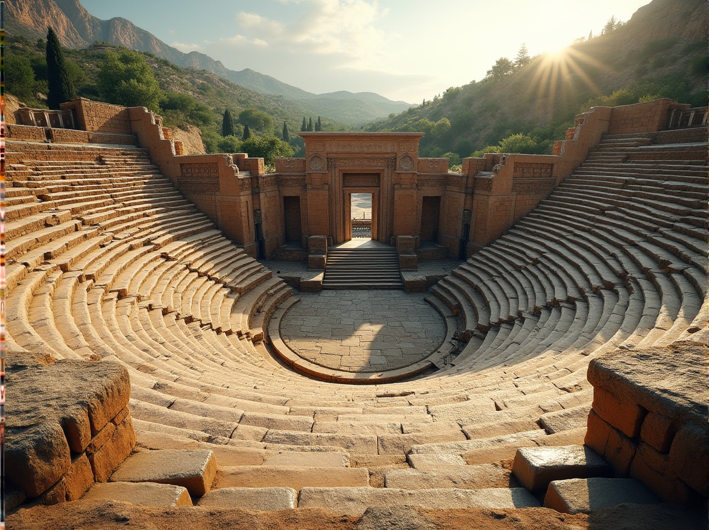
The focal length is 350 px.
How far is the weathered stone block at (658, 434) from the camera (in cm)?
265.0
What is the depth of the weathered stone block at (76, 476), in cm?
260.0
